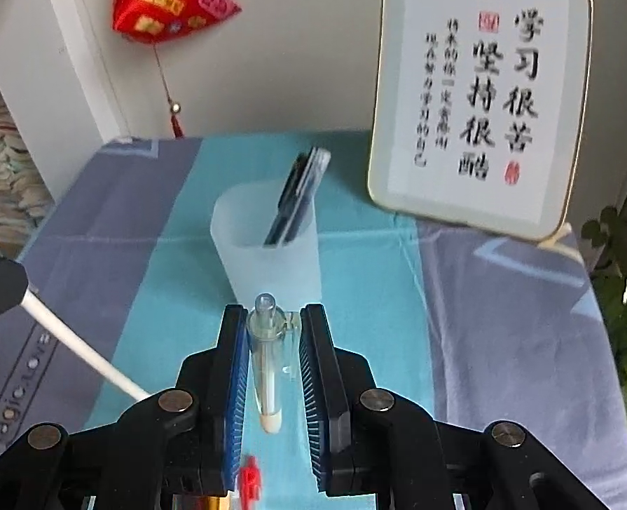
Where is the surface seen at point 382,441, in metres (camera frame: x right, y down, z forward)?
(0.013, 0.035, 0.075)

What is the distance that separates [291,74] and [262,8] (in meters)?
0.121

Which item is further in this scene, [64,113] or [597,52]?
[64,113]

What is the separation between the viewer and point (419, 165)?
37.9 centimetres

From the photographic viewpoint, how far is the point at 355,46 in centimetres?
61.6

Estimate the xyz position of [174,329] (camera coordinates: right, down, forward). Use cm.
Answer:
(-11.2, 6.2, 33.7)

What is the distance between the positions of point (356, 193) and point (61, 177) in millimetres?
726

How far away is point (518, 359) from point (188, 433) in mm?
280

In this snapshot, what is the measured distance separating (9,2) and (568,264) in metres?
0.901

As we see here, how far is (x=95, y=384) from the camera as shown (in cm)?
30.2

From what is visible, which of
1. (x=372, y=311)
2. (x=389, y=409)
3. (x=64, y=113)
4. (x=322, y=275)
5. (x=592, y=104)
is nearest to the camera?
(x=389, y=409)

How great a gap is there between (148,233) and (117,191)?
10.1 cm

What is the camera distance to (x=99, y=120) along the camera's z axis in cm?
71.8

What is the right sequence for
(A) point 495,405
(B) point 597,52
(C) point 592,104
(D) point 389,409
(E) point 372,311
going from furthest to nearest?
(C) point 592,104 → (B) point 597,52 → (E) point 372,311 → (A) point 495,405 → (D) point 389,409

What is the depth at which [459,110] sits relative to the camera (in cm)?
34.6

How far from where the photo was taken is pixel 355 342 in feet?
1.043

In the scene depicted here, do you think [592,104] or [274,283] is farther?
[592,104]

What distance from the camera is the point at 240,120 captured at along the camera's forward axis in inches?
29.03

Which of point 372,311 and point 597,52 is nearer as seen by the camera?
point 372,311

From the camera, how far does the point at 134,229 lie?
423mm

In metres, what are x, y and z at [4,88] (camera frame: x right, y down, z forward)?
(-0.623, -0.324, 0.661)

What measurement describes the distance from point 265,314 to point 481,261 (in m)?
0.283

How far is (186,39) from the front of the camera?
2.065ft
